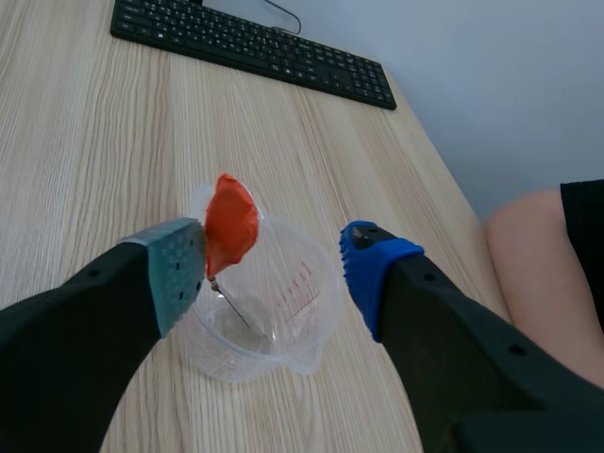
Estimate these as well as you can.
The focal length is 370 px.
Question: Are the camera and the surface at (441,325) separated by more than 100 mm? Answer yes or no.
Answer: no

Question: Which one's nearer, the black keyboard at pixel (256,48) or the surface at (487,378)? Answer "can't see it" if you can't see it.
Answer: surface at (487,378)

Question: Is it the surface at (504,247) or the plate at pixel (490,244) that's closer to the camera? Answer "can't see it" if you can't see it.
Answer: can't see it

